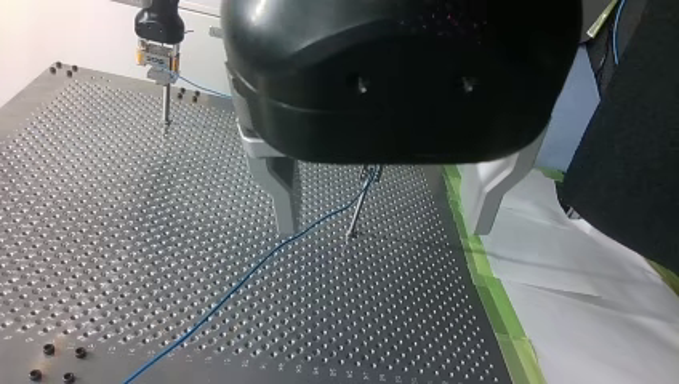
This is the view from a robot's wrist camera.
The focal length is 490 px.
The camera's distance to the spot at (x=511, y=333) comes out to 0.687 meters.
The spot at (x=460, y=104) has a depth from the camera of 0.088 meters.
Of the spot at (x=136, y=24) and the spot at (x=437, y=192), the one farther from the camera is the spot at (x=437, y=192).
